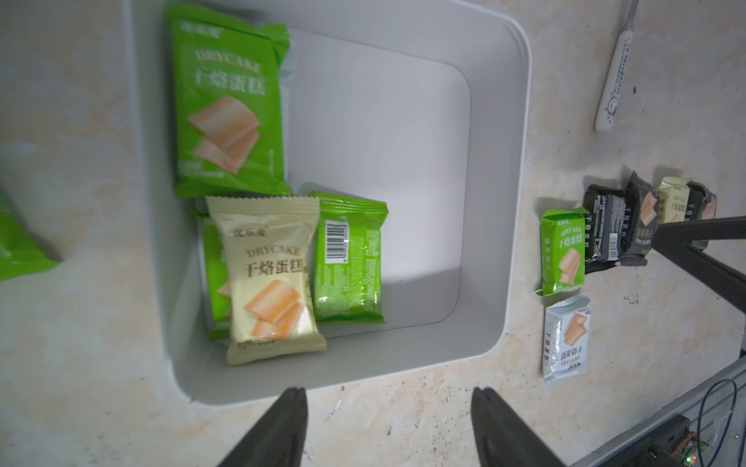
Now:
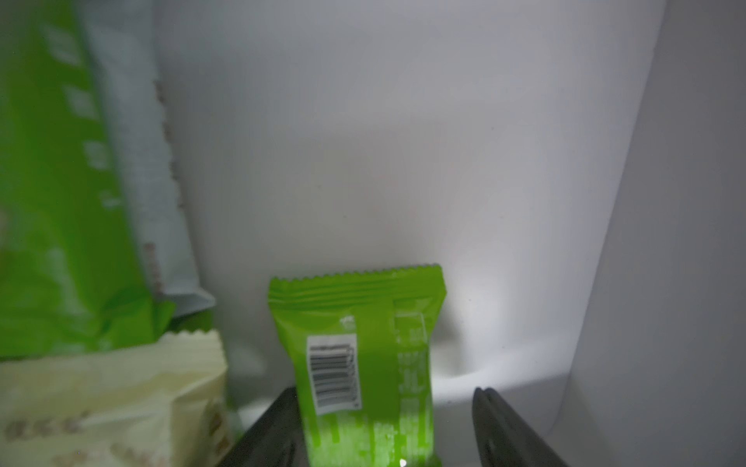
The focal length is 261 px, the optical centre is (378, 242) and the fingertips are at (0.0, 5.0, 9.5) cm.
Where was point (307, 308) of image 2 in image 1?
[326, 208]
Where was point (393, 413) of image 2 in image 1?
[362, 268]
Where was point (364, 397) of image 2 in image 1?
[349, 256]
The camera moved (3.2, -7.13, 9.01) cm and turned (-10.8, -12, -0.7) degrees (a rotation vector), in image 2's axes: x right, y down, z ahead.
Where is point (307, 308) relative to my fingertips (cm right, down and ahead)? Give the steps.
In image 1: (326, 208)
Lens distortion: small
With the camera's turn undone = (326, 208) rotated by (10.8, 12, 0.7) degrees = (381, 157)
Disparity in y = 157 − 308 = -151 px
Pixels from centre = 157 − 242 = -85 px
Depth = (focal length × move down − pixels from centre × move ahead) ÷ disparity = (261 × (-7.13) − (-85) × 9.01) ÷ (-151) = (-1860.93 − (-765.85)) ÷ (-151) = -1095.08 ÷ (-151) = 7.3 cm
Right of the camera = (x − centre x) × depth ÷ focal length = (307 − 378) × 7.3 ÷ 261 = -2.0 cm
Down from the camera = (y − centre y) × depth ÷ focal length = (308 − 242) × 7.3 ÷ 261 = 1.8 cm
From the fingertips = (right, down, depth) − fingertips = (-2.0, 1.8, 7.3) − (0.0, 5.0, 9.5) = (-2.0, -3.2, -2.2) cm
Is that point where the fingertips would close? no
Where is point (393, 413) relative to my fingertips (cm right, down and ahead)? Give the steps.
In image 1: (362, 268)
Lens distortion: small
With the camera's turn undone = (362, 268) rotated by (10.8, 12, 0.7) degrees = (417, 219)
Disparity in y = 219 − 413 = -194 px
Pixels from centre = 219 − 242 = -23 px
Depth = (focal length × move down − pixels from centre × move ahead) ÷ disparity = (261 × (-7.13) − (-23) × 9.01) ÷ (-194) = (-1860.93 − (-207.23)) ÷ (-194) = -1653.7 ÷ (-194) = 8.5 cm
Right of the camera ≈ 0.5 cm
Down from the camera ≈ 5.2 cm
From the fingertips = (right, down, depth) − fingertips = (0.5, 5.2, 8.5) − (0.0, 5.0, 9.5) = (0.5, 0.2, -1.0) cm
Is that point where the fingertips would close? yes
